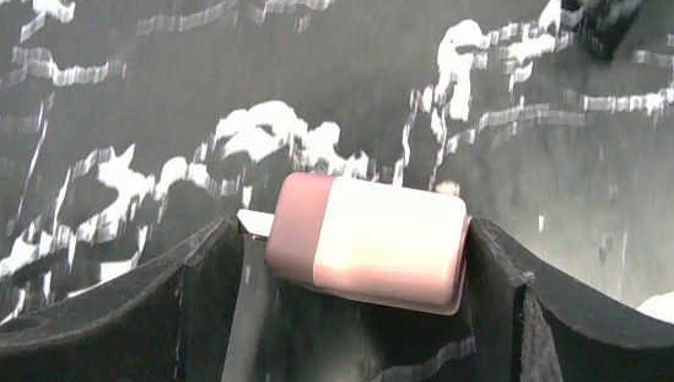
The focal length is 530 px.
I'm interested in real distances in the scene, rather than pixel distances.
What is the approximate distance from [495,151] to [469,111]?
0.01 metres

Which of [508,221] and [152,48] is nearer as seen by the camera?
[508,221]

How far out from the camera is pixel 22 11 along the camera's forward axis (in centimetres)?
21.2

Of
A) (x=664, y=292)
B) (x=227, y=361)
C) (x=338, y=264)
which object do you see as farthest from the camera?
(x=227, y=361)

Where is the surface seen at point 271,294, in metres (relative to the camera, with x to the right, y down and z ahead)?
(-0.020, 0.032, 0.171)

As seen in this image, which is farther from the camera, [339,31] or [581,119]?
[339,31]

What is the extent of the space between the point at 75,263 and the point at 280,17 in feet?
0.36

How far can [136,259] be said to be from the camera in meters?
0.18

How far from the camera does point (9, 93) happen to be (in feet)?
0.68

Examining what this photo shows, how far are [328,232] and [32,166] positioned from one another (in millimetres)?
132

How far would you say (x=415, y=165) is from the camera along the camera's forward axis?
0.549 feet

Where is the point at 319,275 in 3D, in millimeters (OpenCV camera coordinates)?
(-4, 19, 122)

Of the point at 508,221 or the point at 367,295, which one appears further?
the point at 508,221

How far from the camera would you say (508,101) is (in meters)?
0.16

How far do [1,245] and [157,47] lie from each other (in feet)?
0.29

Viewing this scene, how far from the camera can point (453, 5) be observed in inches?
6.81

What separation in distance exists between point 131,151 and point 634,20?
16.3 cm

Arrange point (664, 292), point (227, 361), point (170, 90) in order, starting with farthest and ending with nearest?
1. point (170, 90)
2. point (227, 361)
3. point (664, 292)

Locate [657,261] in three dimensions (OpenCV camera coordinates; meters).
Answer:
(0.093, 0.020, 0.147)

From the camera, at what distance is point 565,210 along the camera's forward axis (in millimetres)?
155

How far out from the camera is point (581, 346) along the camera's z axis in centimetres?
6.4

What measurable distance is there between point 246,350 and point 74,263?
6.8 cm

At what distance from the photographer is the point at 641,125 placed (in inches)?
6.04
